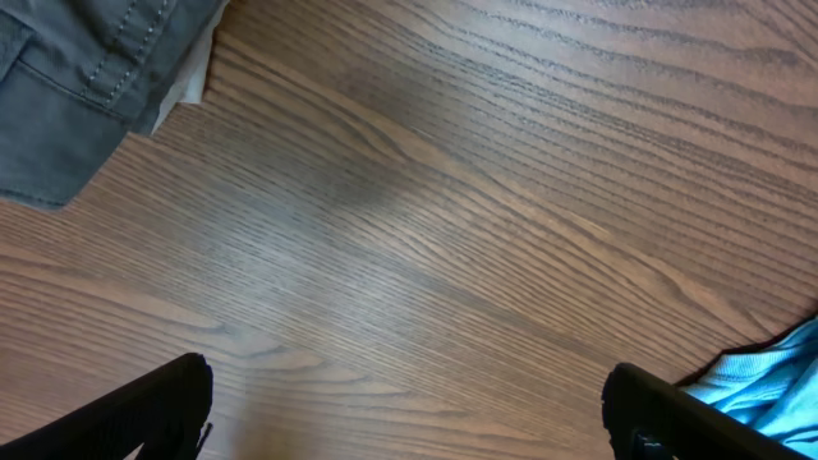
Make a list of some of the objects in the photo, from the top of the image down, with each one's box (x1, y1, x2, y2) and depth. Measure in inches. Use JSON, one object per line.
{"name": "dark gray denim garment", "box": [0, 0, 220, 208], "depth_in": 4.7}
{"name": "blue ribbed cloth", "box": [681, 318, 818, 459], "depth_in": 11.9}

